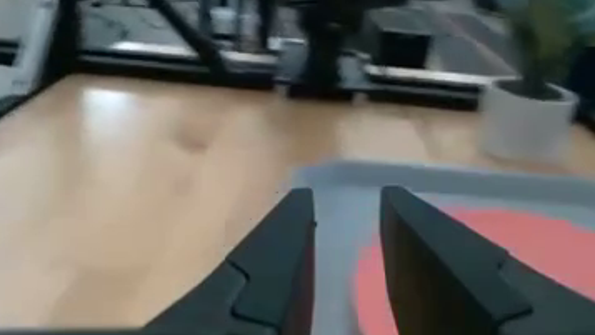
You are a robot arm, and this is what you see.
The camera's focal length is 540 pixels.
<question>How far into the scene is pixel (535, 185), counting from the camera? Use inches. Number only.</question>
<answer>20.1</answer>
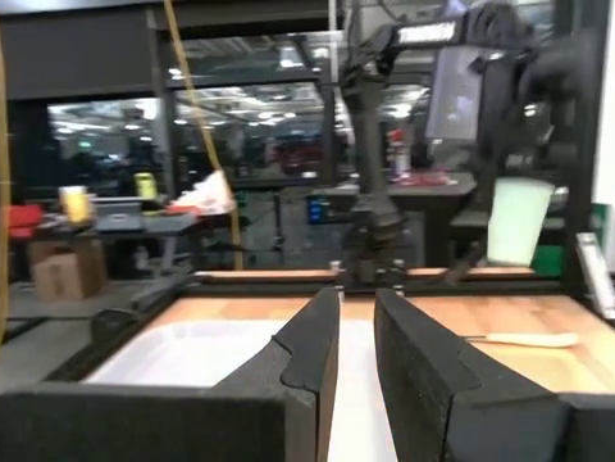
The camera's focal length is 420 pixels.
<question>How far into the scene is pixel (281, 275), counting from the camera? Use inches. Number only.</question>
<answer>34.7</answer>
